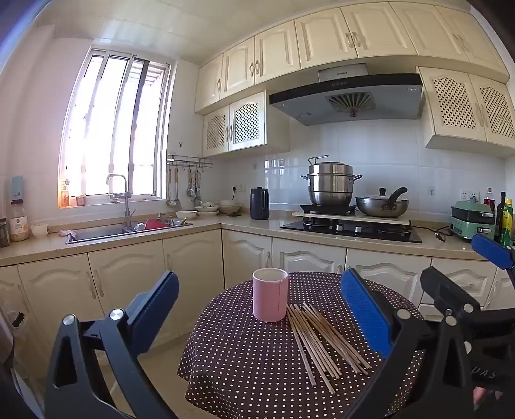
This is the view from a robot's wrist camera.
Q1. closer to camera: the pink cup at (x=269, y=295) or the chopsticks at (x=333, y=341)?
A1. the chopsticks

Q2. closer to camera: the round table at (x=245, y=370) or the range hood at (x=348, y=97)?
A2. the round table

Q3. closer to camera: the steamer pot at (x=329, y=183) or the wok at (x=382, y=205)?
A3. the wok

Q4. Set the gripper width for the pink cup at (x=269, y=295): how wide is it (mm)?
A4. 79 millimetres

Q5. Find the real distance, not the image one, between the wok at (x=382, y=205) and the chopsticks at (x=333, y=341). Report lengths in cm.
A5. 74.0 centimetres

